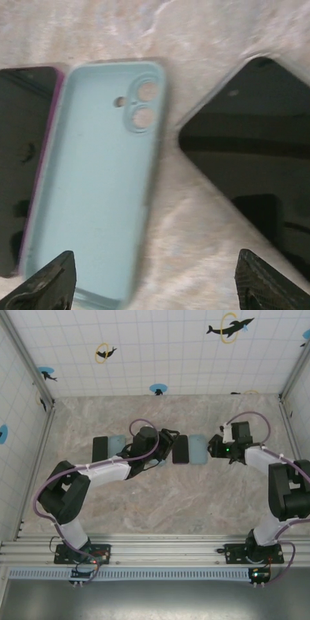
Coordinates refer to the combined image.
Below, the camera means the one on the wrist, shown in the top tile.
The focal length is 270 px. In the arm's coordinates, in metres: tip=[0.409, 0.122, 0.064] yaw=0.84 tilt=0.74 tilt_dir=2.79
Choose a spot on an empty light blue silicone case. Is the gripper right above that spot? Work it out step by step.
Empty light blue silicone case: at (101, 187)
Where the gripper would land: (189, 252)
Error right in the picture ≈ -0.055 m
Error up in the picture ≈ 0.038 m
Picture right, in the arm's axes = (cos(yaw), sin(yaw)) = (cos(0.84), sin(0.84)) = (0.667, 0.745)
Picture up, in the arm's axes = (-sin(yaw), cos(yaw)) = (-0.745, 0.667)
Move = error right * picture right + error up * picture up = -0.055 * (0.667, 0.745) + 0.038 * (-0.745, 0.667) = (-0.065, -0.016) m
New position = tip + move = (0.409, 0.122) + (-0.065, -0.016) = (0.344, 0.106) m
Distance to move = sqrt((-0.065)^2 + (-0.016)^2) = 0.067 m
Lined up (within 0.02 m)? 0.067 >= 0.02, so no
